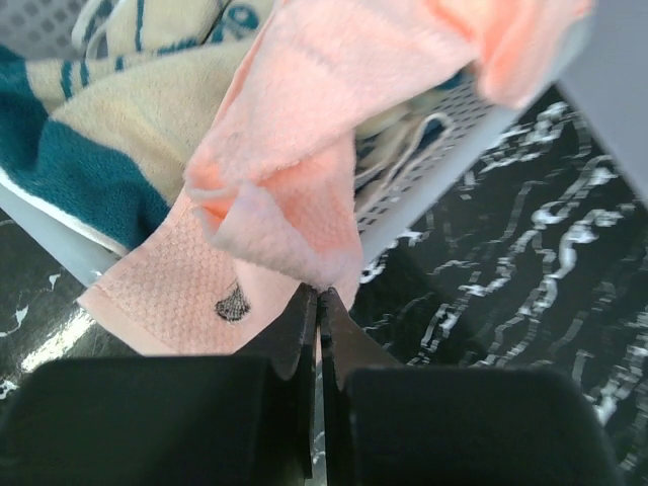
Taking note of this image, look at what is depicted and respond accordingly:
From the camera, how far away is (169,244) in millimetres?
208

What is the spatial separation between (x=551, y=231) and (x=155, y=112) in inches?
14.07

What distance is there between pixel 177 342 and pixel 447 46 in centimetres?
22.6

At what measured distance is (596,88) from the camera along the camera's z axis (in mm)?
356

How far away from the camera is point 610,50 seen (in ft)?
1.061

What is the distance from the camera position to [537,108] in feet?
1.228

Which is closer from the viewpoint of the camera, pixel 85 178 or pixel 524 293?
pixel 85 178

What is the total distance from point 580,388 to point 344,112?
0.379 m

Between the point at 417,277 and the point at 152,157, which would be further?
the point at 417,277

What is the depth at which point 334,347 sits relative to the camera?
0.287ft

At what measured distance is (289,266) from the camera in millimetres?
142

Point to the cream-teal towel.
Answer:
(92, 133)

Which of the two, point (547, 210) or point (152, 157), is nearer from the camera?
point (152, 157)

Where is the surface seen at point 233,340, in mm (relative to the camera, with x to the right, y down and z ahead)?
(-48, 49, 206)

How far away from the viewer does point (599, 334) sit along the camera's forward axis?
1.289 ft

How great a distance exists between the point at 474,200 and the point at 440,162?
130 millimetres

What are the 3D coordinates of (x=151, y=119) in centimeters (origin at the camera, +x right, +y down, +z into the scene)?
(-9.6, -7.0, 21.7)

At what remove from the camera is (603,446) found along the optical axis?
0.100 ft
